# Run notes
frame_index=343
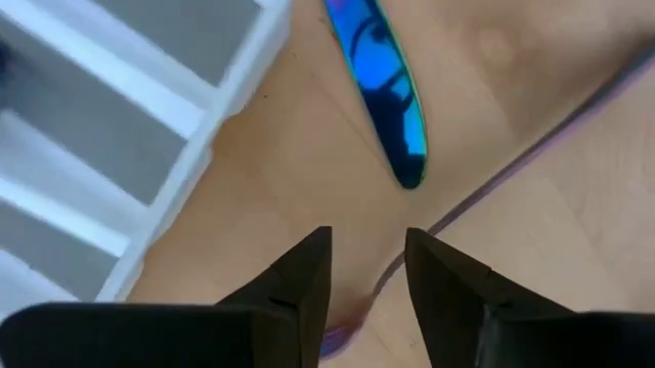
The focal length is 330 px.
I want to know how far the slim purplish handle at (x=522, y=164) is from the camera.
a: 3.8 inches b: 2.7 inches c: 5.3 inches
c
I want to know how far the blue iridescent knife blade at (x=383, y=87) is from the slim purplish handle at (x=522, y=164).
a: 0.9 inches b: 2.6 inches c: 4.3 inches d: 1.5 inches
b
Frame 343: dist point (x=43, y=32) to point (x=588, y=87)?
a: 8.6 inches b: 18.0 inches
a
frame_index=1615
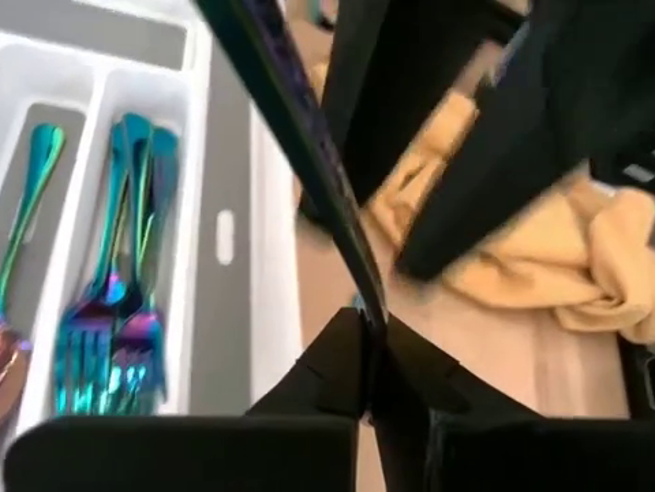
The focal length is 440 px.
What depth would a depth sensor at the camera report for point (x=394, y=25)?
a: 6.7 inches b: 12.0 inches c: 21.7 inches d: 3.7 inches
d
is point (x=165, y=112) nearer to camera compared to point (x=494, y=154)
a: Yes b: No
b
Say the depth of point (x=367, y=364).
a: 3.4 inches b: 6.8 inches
a
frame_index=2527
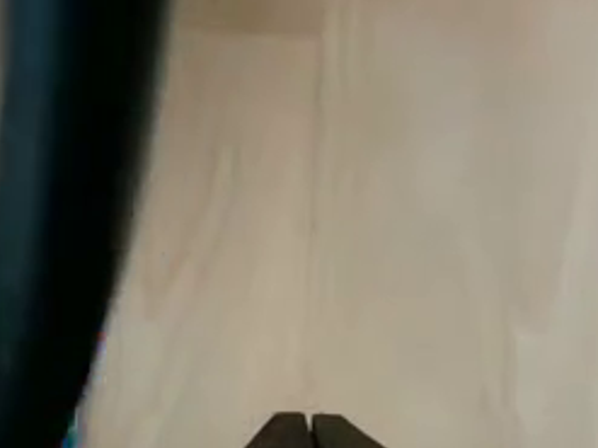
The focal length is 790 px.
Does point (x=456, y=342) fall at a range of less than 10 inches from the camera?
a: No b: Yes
b
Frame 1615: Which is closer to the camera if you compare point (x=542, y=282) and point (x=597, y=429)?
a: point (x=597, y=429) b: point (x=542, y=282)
a
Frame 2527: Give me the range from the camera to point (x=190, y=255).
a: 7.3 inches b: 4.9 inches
a
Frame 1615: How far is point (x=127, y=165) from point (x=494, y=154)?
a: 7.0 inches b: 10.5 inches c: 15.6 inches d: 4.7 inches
b
